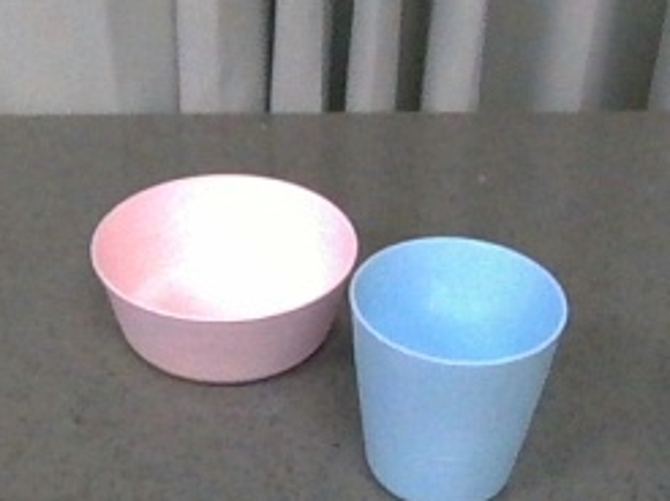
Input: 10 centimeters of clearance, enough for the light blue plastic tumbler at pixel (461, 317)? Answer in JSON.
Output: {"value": true}
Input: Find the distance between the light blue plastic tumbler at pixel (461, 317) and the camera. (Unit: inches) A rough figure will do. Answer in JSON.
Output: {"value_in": 17}
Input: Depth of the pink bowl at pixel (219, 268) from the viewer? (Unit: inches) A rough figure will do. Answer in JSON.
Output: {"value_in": 21}
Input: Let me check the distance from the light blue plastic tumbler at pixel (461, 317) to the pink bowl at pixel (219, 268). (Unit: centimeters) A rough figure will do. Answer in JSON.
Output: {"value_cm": 15}
